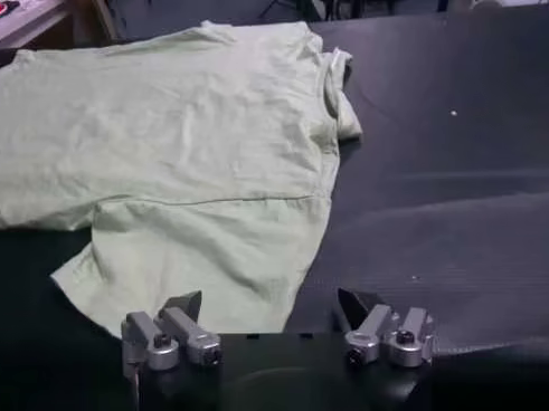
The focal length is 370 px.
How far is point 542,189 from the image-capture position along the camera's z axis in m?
0.30

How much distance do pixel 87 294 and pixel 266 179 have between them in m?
0.17

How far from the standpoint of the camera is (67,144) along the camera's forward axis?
38.9 centimetres

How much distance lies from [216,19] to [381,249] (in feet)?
11.09

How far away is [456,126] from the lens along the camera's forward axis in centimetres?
36.6

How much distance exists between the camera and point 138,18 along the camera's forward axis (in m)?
3.40

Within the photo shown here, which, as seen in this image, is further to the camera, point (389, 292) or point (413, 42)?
point (413, 42)

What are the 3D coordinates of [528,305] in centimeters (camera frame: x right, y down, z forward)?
(15.4, 6.1, 23.0)

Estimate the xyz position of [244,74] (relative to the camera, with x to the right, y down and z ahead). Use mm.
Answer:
(-40, -169, 476)

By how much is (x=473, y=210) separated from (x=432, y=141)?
0.297ft

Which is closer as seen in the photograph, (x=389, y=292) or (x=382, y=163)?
(x=389, y=292)

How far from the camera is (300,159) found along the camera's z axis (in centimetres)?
33.6

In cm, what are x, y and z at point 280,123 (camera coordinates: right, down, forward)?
(0.5, -8.5, 38.6)

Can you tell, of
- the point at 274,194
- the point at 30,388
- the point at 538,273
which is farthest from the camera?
the point at 274,194

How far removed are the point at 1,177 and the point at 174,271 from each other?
0.775 ft

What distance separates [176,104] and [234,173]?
163mm

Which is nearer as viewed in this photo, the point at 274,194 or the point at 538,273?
the point at 538,273

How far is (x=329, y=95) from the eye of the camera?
41.2 centimetres

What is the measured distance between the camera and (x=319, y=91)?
0.42 meters

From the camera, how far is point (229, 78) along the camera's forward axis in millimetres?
469

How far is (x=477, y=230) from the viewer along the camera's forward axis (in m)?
0.27

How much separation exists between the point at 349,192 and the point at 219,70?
28.1cm

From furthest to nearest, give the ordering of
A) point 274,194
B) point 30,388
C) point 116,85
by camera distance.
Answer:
1. point 116,85
2. point 274,194
3. point 30,388
